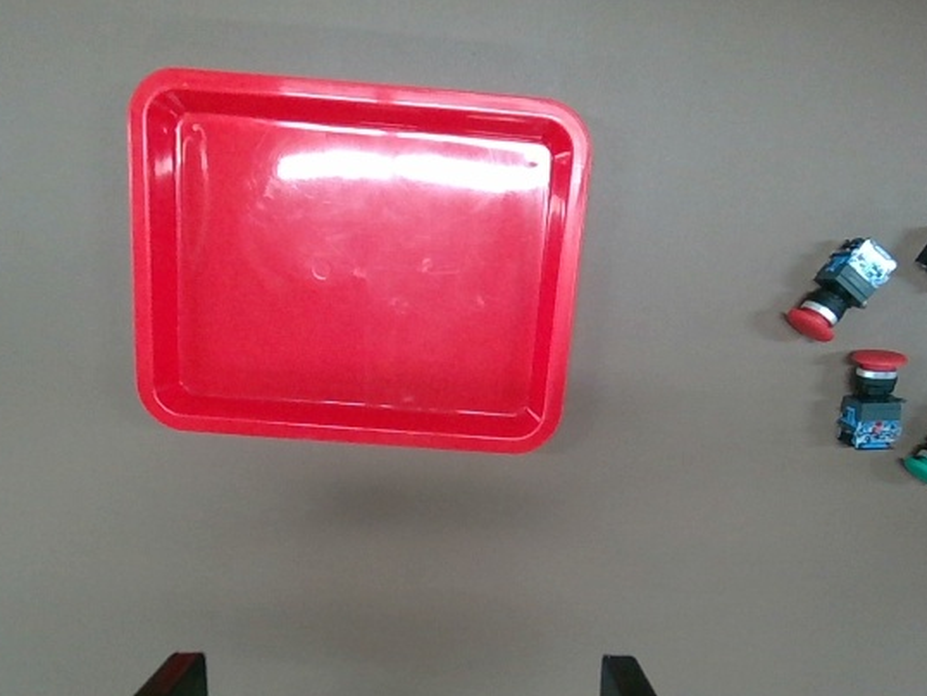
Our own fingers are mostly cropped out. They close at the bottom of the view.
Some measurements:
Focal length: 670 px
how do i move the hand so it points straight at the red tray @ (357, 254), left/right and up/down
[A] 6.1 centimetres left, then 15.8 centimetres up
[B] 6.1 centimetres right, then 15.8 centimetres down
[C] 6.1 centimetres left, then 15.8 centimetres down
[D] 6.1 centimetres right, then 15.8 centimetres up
[A]
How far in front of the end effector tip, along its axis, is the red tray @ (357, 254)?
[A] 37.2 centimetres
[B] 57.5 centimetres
[A]
